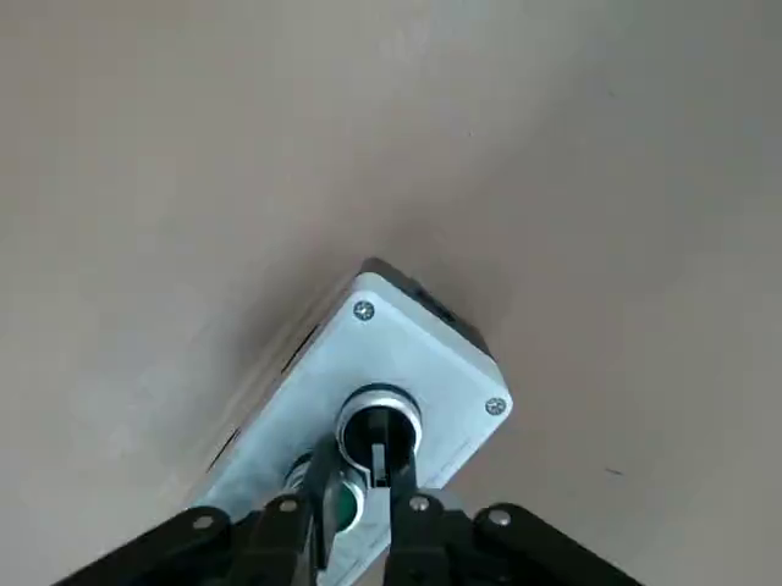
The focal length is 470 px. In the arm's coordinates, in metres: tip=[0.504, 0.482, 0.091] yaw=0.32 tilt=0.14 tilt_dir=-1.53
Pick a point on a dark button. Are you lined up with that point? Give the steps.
Dark button: pixel (379, 413)
Where the gripper would land: (366, 460)
Gap right in the image: about 0.004 m
Gap up in the image: about 0.015 m
Image right, in the arm's axes = (cos(yaw), sin(yaw)) = (cos(0.32), sin(0.32)) = (0.949, 0.315)
Image up, in the arm's axes = (-sin(yaw), cos(yaw)) = (-0.315, 0.949)
Move = gap right * image right + gap up * image up = 0.004 * (0.949, 0.315) + 0.015 * (-0.315, 0.949) = (-0.001, 0.015) m
Target = tip + move = (0.504, 0.482) + (-0.001, 0.015) = (0.503, 0.497) m
Length of the move = sqrt((-0.001)^2 + 0.015^2) = 0.015 m
Lined up (within 0.02 m)? 0.015 < 0.02, so yes
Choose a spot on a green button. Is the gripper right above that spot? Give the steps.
Green button: pixel (347, 503)
Where the gripper would land: (366, 460)
Gap right in the image: about -0.008 m
Gap up in the image: about -0.016 m
Image right, in the arm's axes = (cos(yaw), sin(yaw)) = (cos(0.32), sin(0.32)) = (0.949, 0.315)
Image up, in the arm's axes = (-sin(yaw), cos(yaw)) = (-0.315, 0.949)
Move = gap right * image right + gap up * image up = -0.008 * (0.949, 0.315) + (-0.016) * (-0.315, 0.949) = (-0.003, -0.018) m
Target = tip + move = (0.504, 0.482) + (-0.003, -0.018) = (0.501, 0.464) m
Length of the move = sqrt((-0.003)^2 + (-0.018)^2) = 0.018 m
Lined up (within 0.02 m)? 0.018 < 0.02, so yes
